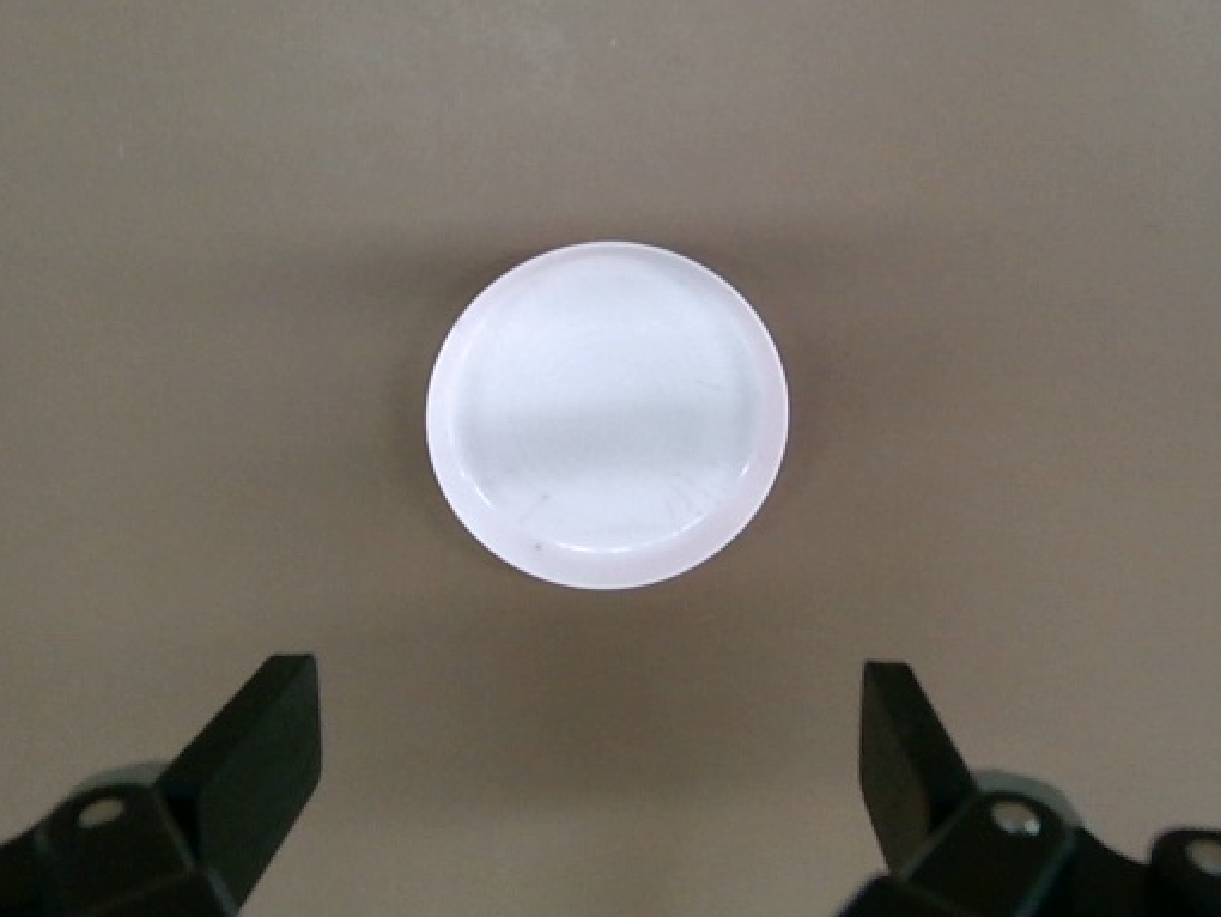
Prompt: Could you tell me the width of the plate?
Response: 0.185 m

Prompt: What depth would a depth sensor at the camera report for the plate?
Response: 0.486 m

